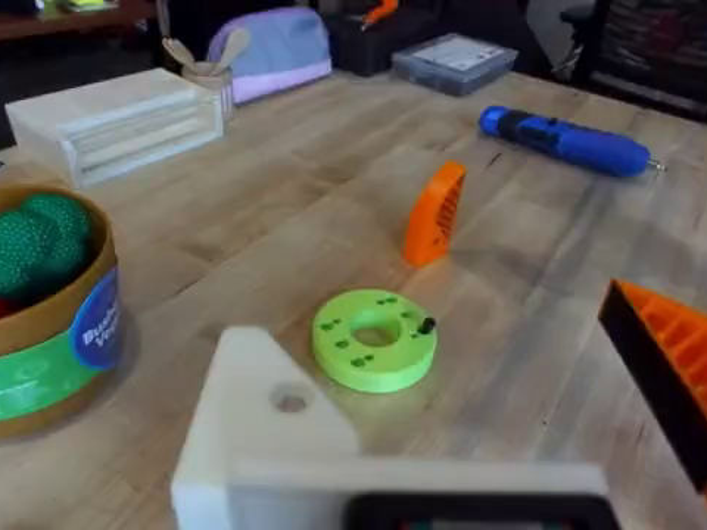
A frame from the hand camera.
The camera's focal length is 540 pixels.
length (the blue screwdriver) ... 9.3 inches.
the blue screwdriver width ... 1.7 inches.
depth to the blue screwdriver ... 24.9 inches.
